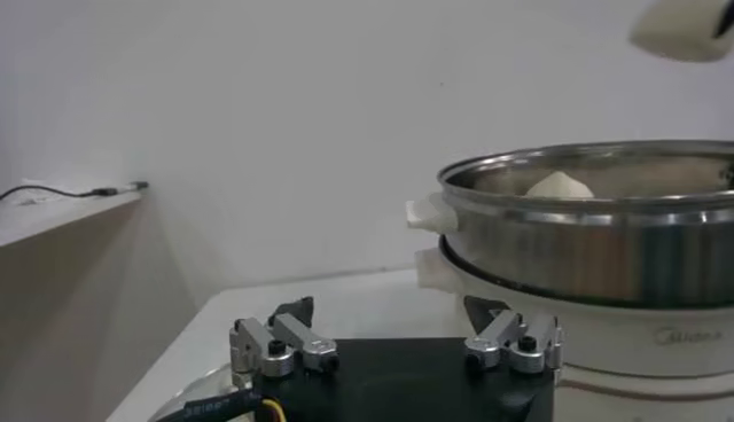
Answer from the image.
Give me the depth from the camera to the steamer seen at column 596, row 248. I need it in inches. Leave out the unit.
9.4
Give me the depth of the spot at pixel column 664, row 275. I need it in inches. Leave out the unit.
9.0
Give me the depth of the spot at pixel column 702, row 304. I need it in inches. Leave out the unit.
9.0
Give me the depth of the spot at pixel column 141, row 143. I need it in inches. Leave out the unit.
26.2
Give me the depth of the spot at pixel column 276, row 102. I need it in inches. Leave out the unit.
25.5
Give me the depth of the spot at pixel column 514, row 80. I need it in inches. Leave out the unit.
25.0
